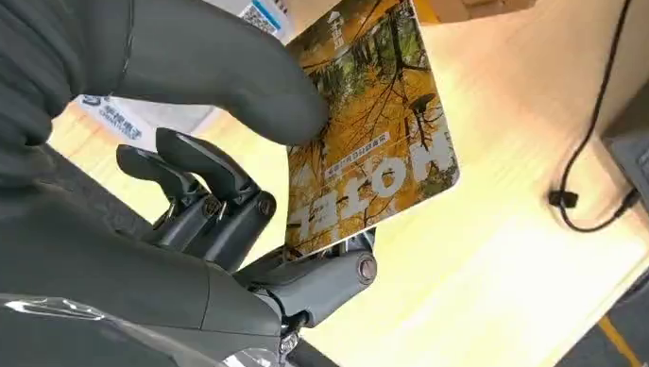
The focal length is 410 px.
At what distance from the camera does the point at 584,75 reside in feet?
1.19

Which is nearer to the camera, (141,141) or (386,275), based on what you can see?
(141,141)

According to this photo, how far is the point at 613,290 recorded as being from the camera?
463 mm

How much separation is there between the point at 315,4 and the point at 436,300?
27.9 centimetres

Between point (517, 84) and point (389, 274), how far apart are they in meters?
0.20

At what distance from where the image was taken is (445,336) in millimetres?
399

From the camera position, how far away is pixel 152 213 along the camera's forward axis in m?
0.28

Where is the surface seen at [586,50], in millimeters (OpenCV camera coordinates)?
(230, -117, 356)

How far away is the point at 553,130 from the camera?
0.37m

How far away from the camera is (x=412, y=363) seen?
396 mm

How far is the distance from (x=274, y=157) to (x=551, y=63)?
0.25 metres

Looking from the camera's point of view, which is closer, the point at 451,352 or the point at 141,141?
the point at 141,141

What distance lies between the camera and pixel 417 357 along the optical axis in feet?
1.30

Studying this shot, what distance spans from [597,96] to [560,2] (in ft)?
0.32

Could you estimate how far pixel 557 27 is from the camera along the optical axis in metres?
0.34

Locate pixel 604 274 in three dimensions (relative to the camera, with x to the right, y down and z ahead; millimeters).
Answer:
(312, 102, 449)

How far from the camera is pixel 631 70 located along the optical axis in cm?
37.7

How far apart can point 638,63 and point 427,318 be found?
0.31 metres

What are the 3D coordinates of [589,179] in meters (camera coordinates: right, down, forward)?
(0.262, -0.004, 0.400)

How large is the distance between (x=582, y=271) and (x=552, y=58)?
0.776 ft
